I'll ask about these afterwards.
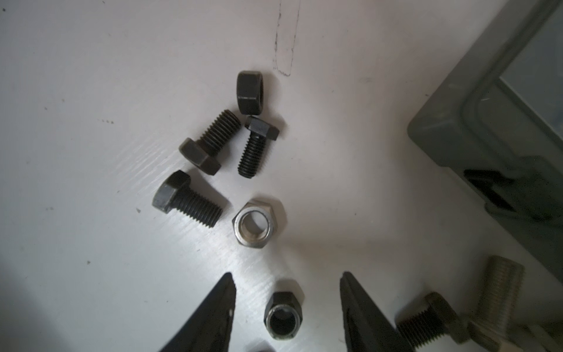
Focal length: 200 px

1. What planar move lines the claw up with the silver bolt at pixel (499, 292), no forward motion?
0.131 metres right; 0.026 metres down
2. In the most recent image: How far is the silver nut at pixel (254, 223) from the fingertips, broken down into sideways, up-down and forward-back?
0.020 metres left; 0.005 metres up; 0.037 metres forward
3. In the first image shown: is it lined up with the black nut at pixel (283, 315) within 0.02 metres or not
No
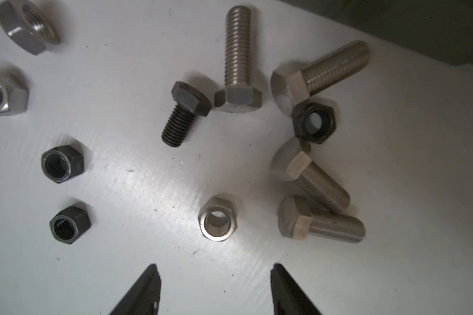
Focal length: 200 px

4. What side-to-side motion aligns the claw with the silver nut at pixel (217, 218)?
0.004 metres right
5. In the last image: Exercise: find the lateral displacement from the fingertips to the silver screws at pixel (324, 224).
0.067 metres right
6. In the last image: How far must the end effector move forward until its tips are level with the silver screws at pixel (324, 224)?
0.031 metres
